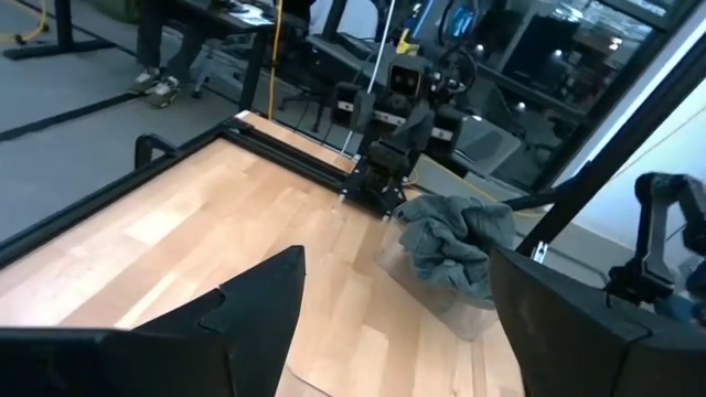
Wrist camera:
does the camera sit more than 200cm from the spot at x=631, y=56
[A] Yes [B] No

[A]

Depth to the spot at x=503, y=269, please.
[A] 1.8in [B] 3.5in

[B]

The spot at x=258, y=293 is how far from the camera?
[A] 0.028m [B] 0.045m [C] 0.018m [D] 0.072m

[D]

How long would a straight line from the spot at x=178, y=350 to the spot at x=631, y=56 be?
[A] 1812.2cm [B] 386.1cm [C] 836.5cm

[B]

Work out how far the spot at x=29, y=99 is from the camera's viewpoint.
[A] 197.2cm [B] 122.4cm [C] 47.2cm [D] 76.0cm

[A]

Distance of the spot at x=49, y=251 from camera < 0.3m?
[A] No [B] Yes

[A]

